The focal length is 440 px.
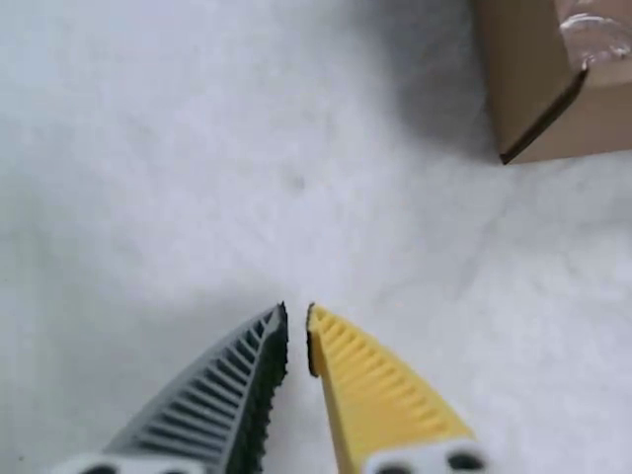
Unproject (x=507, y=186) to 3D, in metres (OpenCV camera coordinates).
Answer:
(0.063, -0.017, 0.147)

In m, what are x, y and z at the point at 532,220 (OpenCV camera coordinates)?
(0.069, -0.006, 0.144)

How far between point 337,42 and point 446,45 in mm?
38

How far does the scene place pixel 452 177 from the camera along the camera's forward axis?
0.150 meters

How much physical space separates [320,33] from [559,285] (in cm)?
11.8

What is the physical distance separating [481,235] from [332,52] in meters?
0.083

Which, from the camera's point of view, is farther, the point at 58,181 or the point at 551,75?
the point at 58,181

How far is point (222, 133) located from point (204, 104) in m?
0.013

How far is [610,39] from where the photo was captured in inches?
5.77

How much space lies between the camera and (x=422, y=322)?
0.143 m

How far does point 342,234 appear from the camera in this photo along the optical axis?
0.150m

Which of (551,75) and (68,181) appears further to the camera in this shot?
(68,181)

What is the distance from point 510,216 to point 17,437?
18.3 centimetres

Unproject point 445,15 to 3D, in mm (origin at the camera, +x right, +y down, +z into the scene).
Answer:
(45, -79, 158)

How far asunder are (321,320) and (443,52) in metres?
0.103

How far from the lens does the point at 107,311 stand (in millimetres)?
156

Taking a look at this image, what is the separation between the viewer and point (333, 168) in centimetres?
15.4

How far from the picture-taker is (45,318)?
0.514 feet

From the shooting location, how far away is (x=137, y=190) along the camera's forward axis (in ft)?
0.528

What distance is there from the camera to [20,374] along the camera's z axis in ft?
0.513

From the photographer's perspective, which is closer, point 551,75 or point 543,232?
point 551,75
